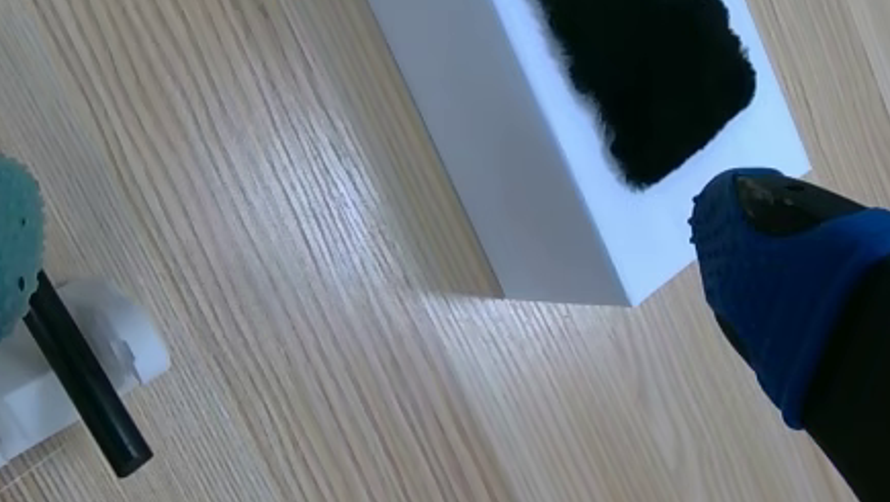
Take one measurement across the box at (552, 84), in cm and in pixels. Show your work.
Actual span ≈ 12.8 cm
Opposite edges: (432, 136), (744, 2)
Apparent span = √((744 - 432)² + (136 - 2)²) = 340 px
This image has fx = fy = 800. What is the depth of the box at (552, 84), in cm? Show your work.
Distance from the camera = focal length × actual span / apparent span = 800 × 12.8 / 340 = 30.1 cm
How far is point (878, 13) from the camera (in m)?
0.476
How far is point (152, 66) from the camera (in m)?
0.276
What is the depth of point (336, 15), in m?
0.310
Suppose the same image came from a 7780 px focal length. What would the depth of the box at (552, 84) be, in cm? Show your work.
Distance from the camera = focal length × actual span / apparent span = 7780 × 12.8 / 340 = 292.9 cm
